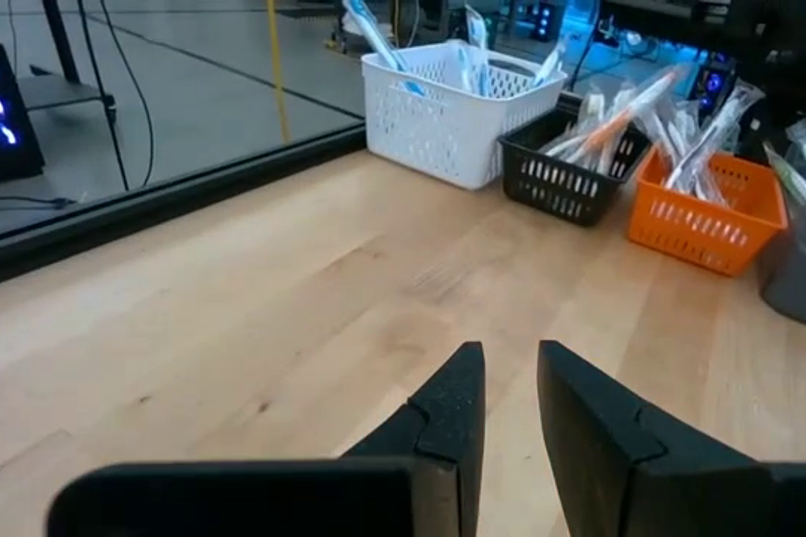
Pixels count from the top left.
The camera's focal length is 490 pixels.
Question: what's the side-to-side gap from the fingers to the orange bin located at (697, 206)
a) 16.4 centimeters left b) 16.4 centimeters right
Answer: b) 16.4 centimeters right

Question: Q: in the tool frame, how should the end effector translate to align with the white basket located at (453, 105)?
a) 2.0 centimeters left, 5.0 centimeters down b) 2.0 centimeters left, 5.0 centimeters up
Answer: b) 2.0 centimeters left, 5.0 centimeters up

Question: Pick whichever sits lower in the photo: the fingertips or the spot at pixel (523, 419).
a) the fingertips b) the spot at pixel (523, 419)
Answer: b) the spot at pixel (523, 419)

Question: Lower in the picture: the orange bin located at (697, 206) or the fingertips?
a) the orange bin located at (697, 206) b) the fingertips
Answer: b) the fingertips

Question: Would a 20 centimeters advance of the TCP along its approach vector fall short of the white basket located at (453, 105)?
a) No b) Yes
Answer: b) Yes

